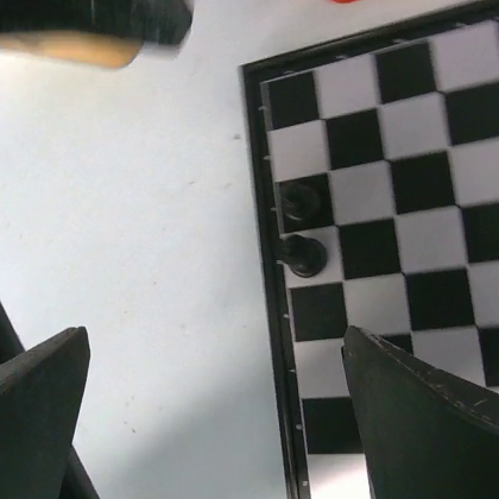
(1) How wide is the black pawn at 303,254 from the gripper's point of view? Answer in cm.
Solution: Roughly 2.7 centimeters.
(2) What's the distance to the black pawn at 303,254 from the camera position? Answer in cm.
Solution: Roughly 28.2 centimeters.
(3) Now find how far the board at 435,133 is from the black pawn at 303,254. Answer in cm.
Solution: Roughly 10.7 centimeters.
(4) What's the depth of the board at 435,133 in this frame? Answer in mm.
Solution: Roughly 277 millimeters.
